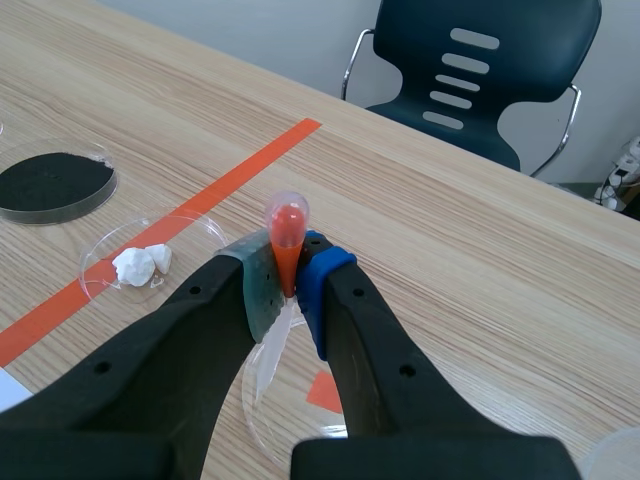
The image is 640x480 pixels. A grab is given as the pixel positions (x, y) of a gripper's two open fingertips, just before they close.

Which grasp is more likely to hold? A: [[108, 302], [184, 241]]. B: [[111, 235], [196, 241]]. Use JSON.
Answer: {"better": "A", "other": "misses"}

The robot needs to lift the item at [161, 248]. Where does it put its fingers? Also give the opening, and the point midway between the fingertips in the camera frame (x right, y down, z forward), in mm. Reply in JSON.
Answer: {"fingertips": [[115, 308], [170, 234]], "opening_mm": 64, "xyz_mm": [-116, 19, 249]}

